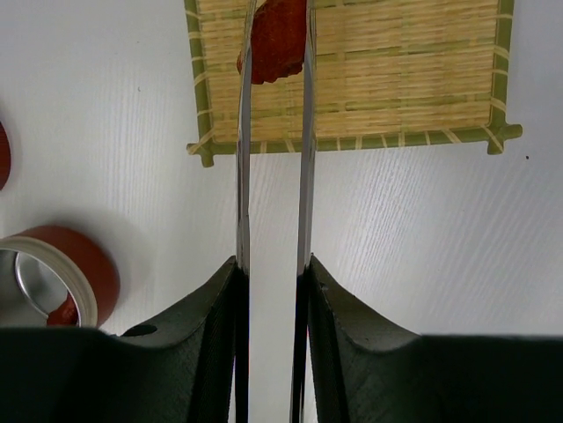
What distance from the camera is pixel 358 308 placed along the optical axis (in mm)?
90

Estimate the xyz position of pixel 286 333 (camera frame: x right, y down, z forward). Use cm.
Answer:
(0.5, 11.1, 32.2)

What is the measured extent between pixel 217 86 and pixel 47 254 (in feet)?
0.636

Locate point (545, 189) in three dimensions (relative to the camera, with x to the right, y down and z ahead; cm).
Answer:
(19.2, -1.8, 24.8)

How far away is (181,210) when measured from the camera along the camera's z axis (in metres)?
0.298

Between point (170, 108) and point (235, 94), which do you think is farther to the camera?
point (170, 108)

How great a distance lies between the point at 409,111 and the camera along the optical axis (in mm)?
237

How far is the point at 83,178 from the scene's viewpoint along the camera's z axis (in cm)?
30.4

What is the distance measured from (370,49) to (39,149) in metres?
0.289

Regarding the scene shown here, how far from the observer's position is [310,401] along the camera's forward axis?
343 mm

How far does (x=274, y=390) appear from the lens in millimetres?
347

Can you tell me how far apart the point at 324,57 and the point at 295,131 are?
5.4 cm

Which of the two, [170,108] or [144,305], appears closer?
[170,108]

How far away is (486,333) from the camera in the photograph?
30.3 cm

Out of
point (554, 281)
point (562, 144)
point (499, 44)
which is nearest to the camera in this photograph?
point (499, 44)

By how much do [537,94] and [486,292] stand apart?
152 millimetres

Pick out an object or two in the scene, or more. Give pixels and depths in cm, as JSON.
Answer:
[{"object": "bamboo mat", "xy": [405, 79], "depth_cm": 23.4}]

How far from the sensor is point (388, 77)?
235mm
